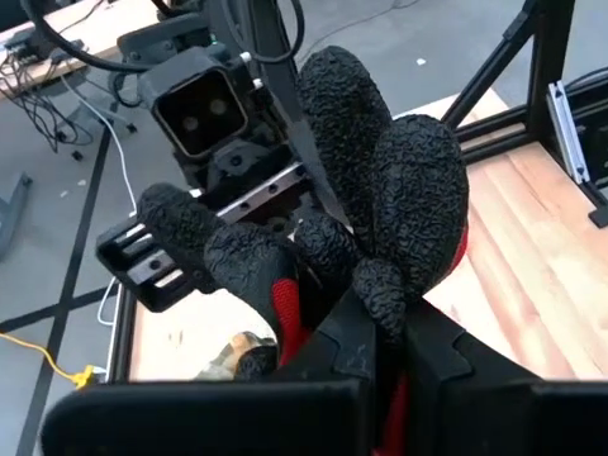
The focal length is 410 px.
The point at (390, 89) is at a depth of 2.299m.
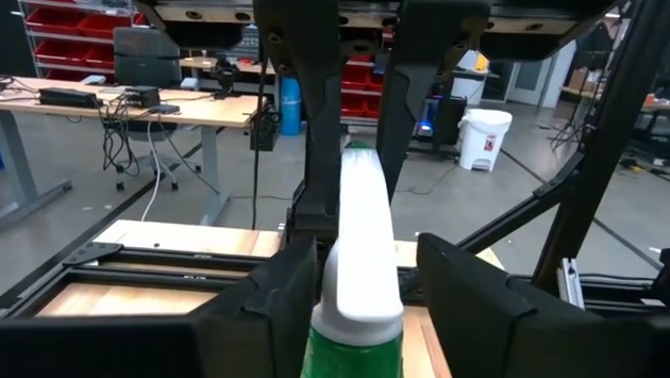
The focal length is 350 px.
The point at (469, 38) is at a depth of 0.134m.
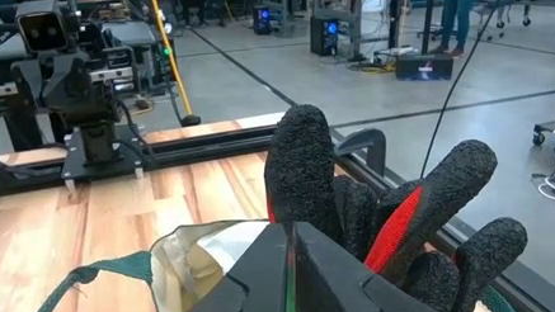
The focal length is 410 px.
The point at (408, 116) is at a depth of 3.310m.
